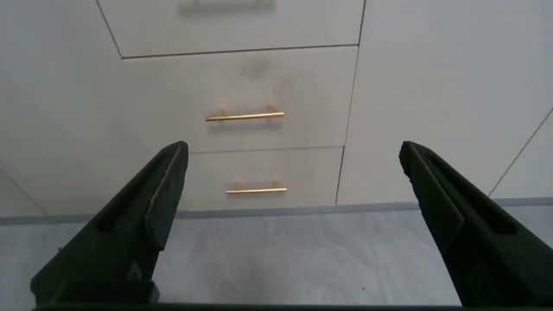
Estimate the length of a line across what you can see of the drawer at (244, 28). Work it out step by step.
Actual size ≈ 40.1 cm
Edges: (110, 28), (359, 28)
Size in the image = 359 - 110 = 249 px
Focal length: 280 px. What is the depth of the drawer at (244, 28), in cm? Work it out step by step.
Depth = focal length * actual size / size in the image = 280 * 40.1 / 249 = 45.1 cm
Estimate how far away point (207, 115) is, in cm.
57.5
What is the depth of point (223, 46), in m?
0.47
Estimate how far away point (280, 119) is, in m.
0.58
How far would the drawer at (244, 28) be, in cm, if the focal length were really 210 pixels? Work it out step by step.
Depth = focal length * actual size / size in the image = 210 * 40.1 / 249 = 33.8 cm
